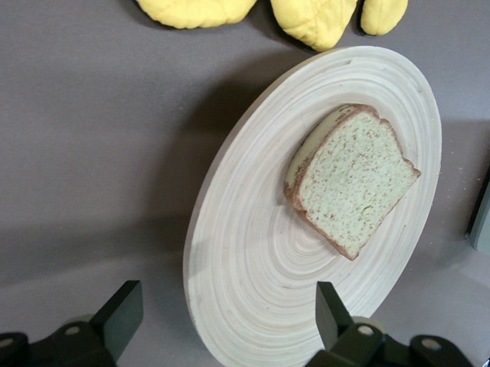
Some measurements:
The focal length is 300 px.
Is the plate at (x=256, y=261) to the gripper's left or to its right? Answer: right
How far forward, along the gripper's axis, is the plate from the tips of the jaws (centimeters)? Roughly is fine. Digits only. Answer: 8
